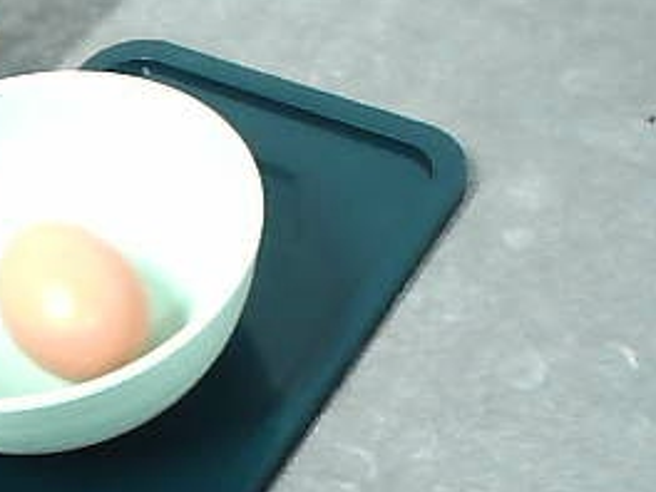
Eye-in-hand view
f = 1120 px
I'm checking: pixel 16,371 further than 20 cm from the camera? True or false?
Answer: True.
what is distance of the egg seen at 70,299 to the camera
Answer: About 12.7 in.
